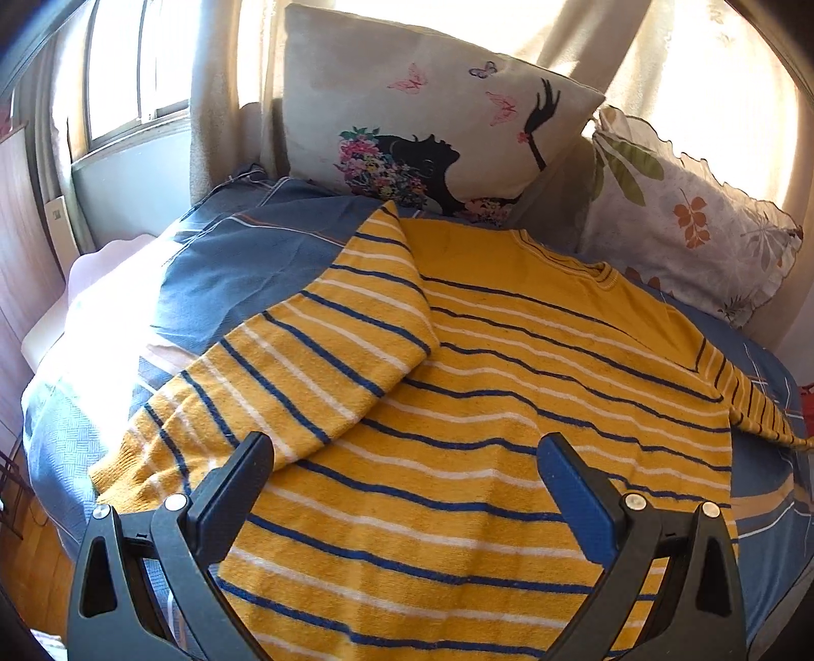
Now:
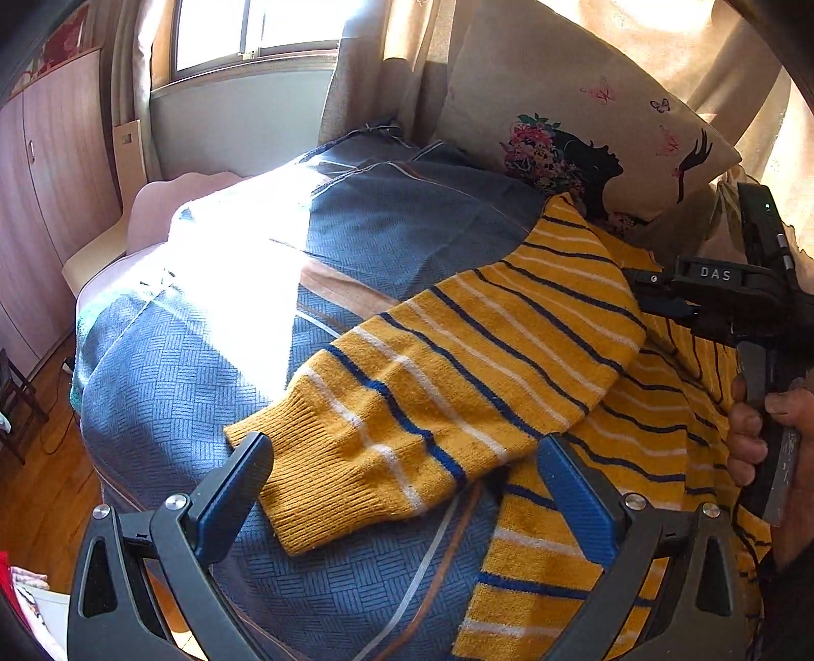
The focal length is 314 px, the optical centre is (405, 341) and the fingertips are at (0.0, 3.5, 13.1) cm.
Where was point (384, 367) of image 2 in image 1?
[170, 416]
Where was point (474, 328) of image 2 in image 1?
[246, 370]
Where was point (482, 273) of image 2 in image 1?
[269, 313]
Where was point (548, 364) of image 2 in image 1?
[300, 394]
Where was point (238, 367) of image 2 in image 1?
[99, 426]
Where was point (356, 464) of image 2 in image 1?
[141, 487]
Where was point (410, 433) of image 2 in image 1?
[177, 465]
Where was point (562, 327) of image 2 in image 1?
[323, 353]
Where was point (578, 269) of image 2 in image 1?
[367, 289]
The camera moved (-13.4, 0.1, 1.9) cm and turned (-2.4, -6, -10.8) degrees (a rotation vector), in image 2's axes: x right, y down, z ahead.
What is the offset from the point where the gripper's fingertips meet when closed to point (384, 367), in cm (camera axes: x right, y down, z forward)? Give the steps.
In image 1: (170, 416)
Lens distortion: too large to triangulate
Depth by eye ≈ 15.9 cm
Right of the camera = (x - centre x) × depth / focal length = (384 - 405) × 15.9 / 314 = -1.1 cm
Down from the camera = (y - centre y) × depth / focal length = (367 - 341) × 15.9 / 314 = 1.3 cm
From the fingertips = (right, down, depth) - fingertips = (-1.1, 1.3, 15.9) - (0.0, 3.5, 13.1) = (-1.1, -2.2, 2.8) cm
Between the fingers? no
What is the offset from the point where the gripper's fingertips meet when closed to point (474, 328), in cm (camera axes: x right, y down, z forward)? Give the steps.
In image 1: (246, 370)
Lens distortion: too large to triangulate
Depth by eye ≈ 19.0 cm
Right of the camera = (x - centre x) × depth / focal length = (474 - 405) × 19.0 / 314 = 4.2 cm
Down from the camera = (y - centre y) × depth / focal length = (328 - 341) × 19.0 / 314 = -0.8 cm
From the fingertips = (right, down, depth) - fingertips = (4.2, -0.8, 19.0) - (0.0, 3.5, 13.1) = (4.2, -4.3, 5.9) cm
Between the fingers? no
